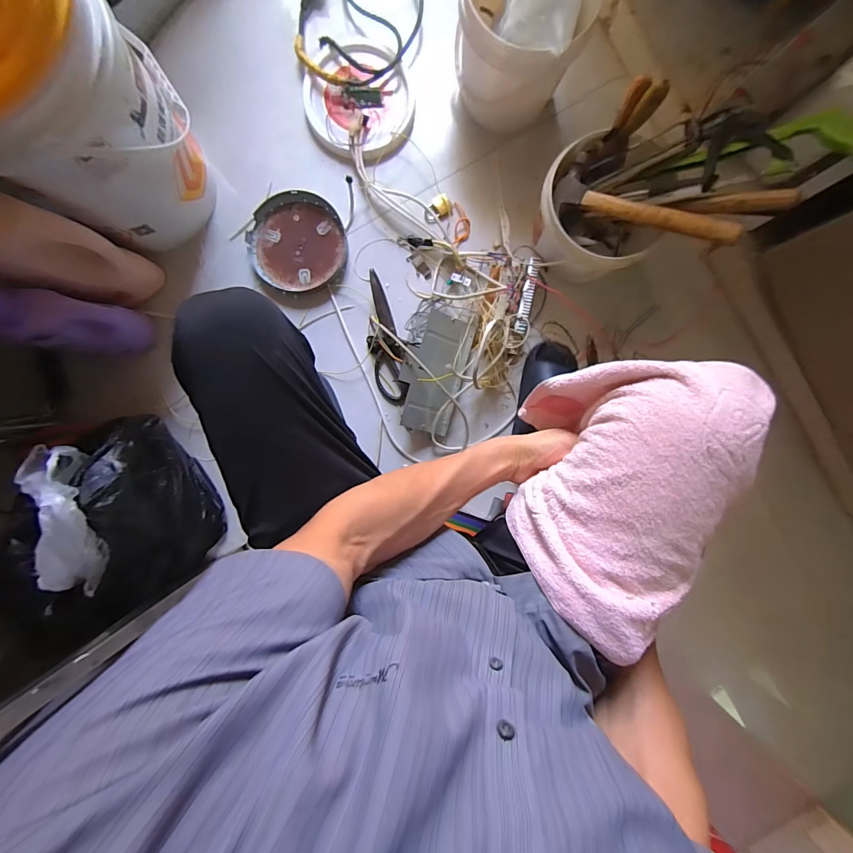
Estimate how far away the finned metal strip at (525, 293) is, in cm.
81.1
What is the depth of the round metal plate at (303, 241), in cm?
83.1
